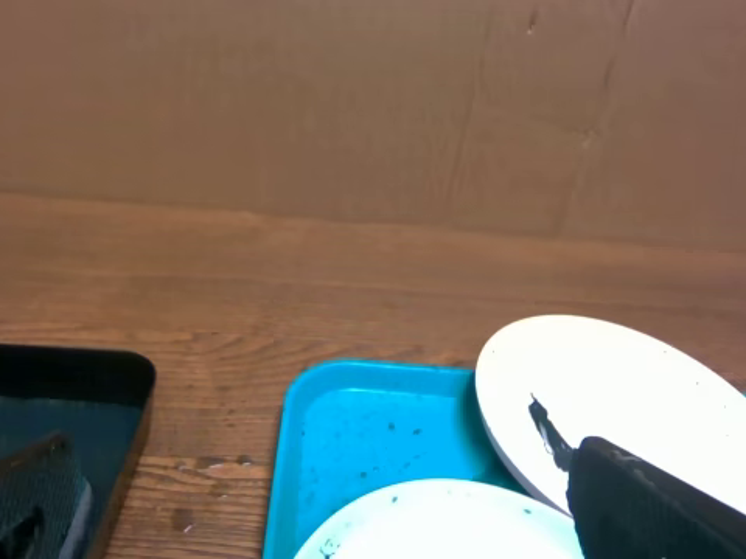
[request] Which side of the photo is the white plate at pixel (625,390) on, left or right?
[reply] Right
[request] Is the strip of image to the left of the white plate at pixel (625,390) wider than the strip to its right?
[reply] Yes
